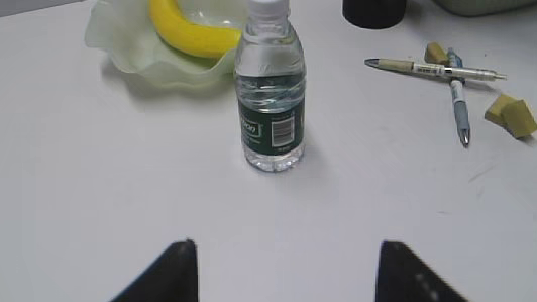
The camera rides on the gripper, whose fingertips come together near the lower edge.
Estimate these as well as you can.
### From the fingertips, how far forward (along the gripper axis) is the banana near <201, 40>? No need to be exact. Say it as you would aloud.
forty-four centimetres

### tcp to the dull yellow eraser near <520, 121> along the approach axis, how far
No need to be exact. Say it as you would aloud.
thirty-four centimetres

### What is the remaining forward travel for the fingers to reach the bottle near <269, 61>? No need to be exact. Say it as you would aloud.
twenty-seven centimetres

### L/R offset to the bottle near <269, 61> from the tips? No need to be exact. Say it as you would aloud.
one centimetre left

### How far must the arm move sideways so the gripper is aligned with the dull yellow eraser near <520, 121>? No need to be exact. Say it as you would aloud.
twenty-two centimetres right

### How far left or right of the fingertips is the banana near <201, 40>? No need to be exact. Say it as you would aloud.
nine centimetres left

